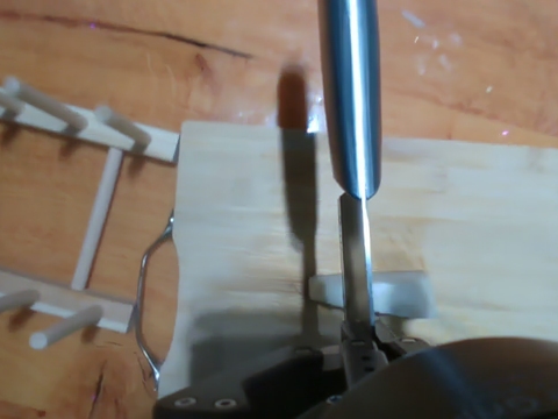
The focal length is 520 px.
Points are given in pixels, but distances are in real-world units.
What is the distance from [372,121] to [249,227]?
17.5 centimetres

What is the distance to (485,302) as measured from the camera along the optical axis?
35.0 centimetres

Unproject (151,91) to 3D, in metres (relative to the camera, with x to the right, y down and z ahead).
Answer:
(-0.089, -0.083, 0.368)

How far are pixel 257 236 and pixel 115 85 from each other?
14.6 cm

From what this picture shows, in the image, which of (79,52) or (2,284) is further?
(79,52)

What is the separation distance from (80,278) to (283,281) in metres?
0.136

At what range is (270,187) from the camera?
13.77 inches

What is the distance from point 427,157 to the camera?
35.5 centimetres

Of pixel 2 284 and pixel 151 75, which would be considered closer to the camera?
pixel 2 284

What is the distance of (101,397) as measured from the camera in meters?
0.354

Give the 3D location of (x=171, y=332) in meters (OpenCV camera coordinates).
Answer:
(-0.073, 0.083, 0.357)

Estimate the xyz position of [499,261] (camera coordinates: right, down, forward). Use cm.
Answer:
(14.7, 3.4, 35.2)

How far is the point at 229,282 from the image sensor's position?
345 mm

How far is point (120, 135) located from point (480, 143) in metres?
0.249

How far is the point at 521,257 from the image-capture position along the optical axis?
0.353 m

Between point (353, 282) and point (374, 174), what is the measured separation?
40 millimetres

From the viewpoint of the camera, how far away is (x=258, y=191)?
349 mm

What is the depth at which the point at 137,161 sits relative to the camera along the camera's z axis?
364mm

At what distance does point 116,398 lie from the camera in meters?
0.355

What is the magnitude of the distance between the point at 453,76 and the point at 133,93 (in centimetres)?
22.7
